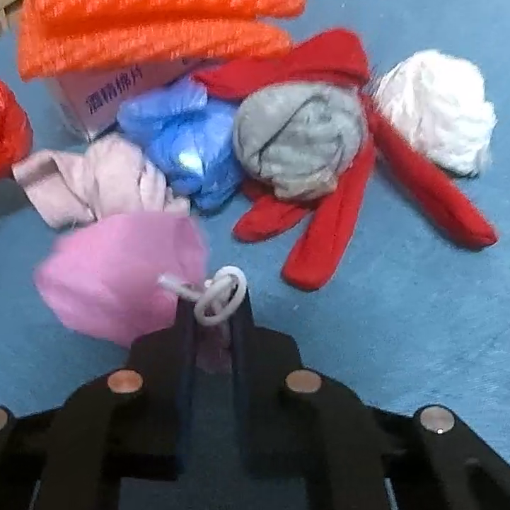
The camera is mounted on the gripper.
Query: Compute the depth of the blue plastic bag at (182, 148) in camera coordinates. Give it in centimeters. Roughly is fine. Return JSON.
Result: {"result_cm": 17}
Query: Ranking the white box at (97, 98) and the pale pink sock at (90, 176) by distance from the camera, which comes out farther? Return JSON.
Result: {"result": "white box"}
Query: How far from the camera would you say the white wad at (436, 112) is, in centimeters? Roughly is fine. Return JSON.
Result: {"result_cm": 17}
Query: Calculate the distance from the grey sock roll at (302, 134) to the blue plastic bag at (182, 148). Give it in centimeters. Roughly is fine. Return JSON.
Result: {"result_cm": 5}
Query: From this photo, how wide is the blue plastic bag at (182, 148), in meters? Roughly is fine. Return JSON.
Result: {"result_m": 0.05}
